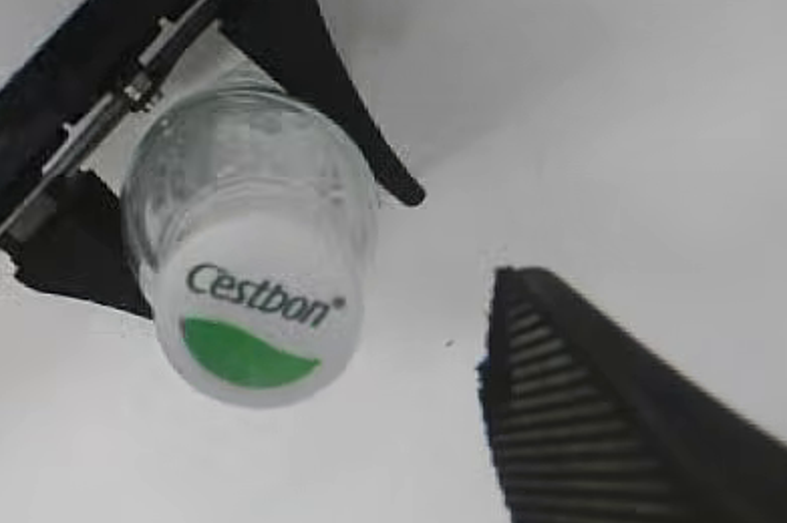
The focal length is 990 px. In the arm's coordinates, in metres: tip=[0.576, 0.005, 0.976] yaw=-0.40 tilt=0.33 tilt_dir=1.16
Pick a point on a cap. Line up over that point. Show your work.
Cap: pixel (264, 318)
Where the gripper would land: (241, 300)
Offset right in the image ≈ 0.003 m
Offset up in the image ≈ -0.003 m
Image right, in the arm's axes = (cos(yaw), sin(yaw)) = (cos(-0.40), sin(-0.40)) = (0.921, -0.389)
Image up, in the arm's axes = (-sin(yaw), cos(yaw)) = (0.389, 0.921)
Move = offset right × image right + offset up × image up = 0.003 × (0.921, -0.389) + (-0.003) × (0.389, 0.921) = (0.002, -0.004) m
Target = tip + move = (0.576, 0.005) + (0.002, -0.004) = (0.578, 0.001) m
Distance to move = √(0.002² + (-0.004)²) = 0.004 m
Already lined up (within 0.02 m)? 0.004 < 0.02, so yes
